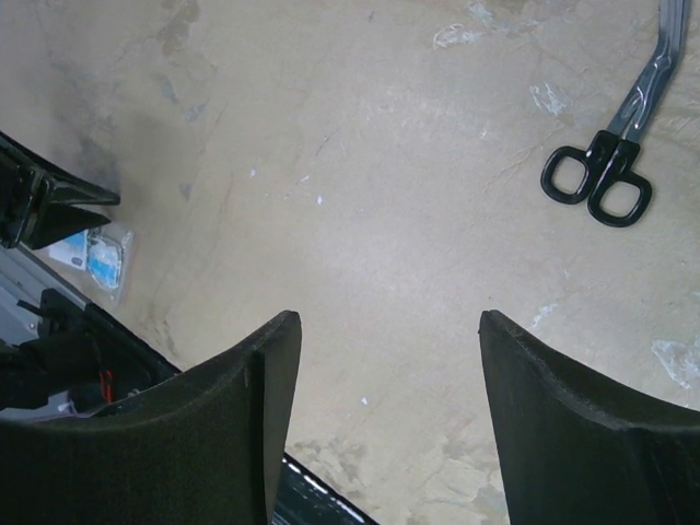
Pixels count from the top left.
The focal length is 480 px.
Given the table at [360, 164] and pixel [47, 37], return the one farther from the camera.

pixel [47, 37]

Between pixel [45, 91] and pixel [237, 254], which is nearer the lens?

pixel [237, 254]

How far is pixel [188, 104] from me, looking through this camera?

0.439 m

